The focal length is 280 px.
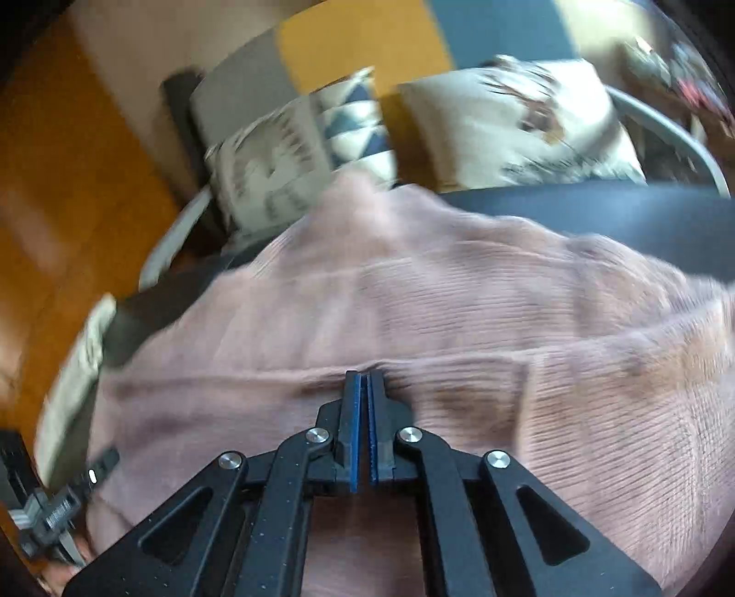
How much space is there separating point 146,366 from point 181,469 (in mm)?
114

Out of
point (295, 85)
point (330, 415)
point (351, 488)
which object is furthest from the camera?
point (295, 85)

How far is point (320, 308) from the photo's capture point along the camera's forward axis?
157 mm

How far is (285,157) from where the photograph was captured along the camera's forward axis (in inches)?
22.63

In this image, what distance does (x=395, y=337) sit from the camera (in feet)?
0.422

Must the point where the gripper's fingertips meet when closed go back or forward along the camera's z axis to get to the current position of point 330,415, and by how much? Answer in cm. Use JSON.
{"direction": "back", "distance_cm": 3.8}

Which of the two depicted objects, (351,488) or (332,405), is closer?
(351,488)

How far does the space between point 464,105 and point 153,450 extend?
638 millimetres

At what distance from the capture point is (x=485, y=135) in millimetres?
414

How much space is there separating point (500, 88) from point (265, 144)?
539mm

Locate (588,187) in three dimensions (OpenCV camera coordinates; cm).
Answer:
(18.3, -9.7, 15.9)

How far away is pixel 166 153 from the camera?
0.945 metres

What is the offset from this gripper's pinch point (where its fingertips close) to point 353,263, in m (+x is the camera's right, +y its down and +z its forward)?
(-0.007, -0.062, 0.038)

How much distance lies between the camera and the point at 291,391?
121 millimetres

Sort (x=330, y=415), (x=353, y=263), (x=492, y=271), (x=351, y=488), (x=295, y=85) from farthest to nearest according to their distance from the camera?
(x=295, y=85)
(x=353, y=263)
(x=492, y=271)
(x=330, y=415)
(x=351, y=488)

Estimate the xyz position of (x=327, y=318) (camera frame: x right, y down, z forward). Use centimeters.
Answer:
(-1.9, 0.6, 15.0)

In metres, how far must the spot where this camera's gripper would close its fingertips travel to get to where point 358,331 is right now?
0.026

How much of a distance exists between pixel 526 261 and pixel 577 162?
49.9 cm

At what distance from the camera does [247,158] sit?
603 millimetres

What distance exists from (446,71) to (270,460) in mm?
679

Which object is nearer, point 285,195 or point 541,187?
point 541,187

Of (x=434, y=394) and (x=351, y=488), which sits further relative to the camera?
(x=434, y=394)

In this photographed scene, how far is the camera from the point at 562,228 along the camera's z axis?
0.148 metres

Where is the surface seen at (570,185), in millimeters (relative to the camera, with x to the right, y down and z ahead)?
(168, -98, 167)

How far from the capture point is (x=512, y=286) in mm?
121

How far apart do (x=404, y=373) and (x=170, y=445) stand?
0.140 meters

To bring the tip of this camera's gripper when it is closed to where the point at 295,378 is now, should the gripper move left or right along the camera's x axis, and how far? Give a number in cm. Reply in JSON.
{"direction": "left", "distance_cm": 3.2}
